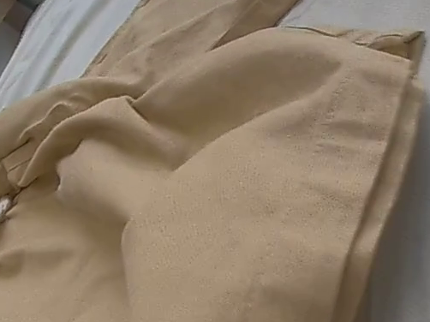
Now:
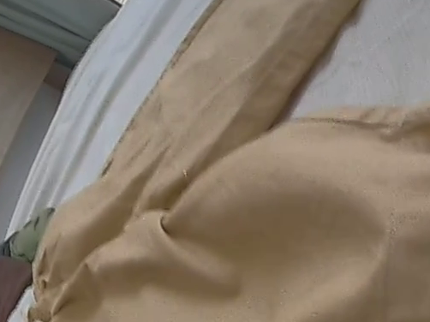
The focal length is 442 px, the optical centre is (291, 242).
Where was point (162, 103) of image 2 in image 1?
[134, 34]
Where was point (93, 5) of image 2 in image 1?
out of view
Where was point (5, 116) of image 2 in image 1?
out of view
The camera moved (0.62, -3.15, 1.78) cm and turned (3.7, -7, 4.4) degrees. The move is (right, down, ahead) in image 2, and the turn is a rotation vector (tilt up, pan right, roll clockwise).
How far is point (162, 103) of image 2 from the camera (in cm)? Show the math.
Same point in image 1: (134, 34)
Lens distortion: too large to triangulate
Depth ~ 38.4 cm
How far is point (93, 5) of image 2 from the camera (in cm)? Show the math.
Same point in image 1: out of view, so can't triangulate
Depth ~ 120.8 cm
